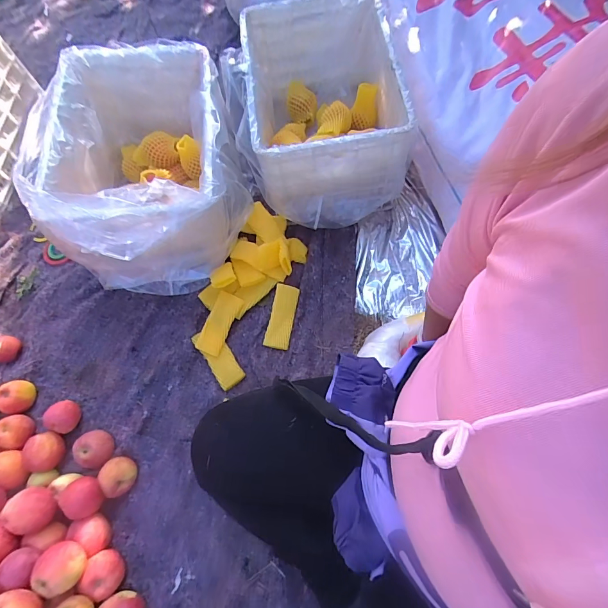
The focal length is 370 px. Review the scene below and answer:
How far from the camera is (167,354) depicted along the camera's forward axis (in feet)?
2.872

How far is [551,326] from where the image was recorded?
7.39 inches

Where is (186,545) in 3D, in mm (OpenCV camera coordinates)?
(-245, 506, 767)

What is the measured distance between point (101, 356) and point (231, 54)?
81.3 centimetres

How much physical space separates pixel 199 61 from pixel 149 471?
98.2 centimetres

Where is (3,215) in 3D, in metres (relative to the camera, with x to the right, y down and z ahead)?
(-0.901, -0.265, 1.098)

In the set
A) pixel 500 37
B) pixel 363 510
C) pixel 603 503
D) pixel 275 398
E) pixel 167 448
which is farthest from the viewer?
pixel 500 37

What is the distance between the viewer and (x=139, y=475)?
2.615 ft

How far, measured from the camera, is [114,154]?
38.41 inches

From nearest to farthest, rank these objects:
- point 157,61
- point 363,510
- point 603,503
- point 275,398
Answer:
point 603,503 → point 363,510 → point 275,398 → point 157,61

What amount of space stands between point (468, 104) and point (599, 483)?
103.5cm

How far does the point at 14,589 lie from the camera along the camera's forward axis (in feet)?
2.034

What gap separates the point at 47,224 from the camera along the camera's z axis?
686 millimetres

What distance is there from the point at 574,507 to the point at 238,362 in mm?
760

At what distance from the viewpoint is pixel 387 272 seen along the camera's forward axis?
3.126 ft

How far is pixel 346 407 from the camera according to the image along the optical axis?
50.0 centimetres

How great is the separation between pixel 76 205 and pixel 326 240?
58.5cm

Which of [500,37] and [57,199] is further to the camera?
[500,37]

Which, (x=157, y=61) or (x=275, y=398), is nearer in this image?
(x=275, y=398)

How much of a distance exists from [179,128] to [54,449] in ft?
2.848

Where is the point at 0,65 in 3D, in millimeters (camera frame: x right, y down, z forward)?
(-919, -723, 1110)

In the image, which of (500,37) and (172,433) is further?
(500,37)

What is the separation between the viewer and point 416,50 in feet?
3.501
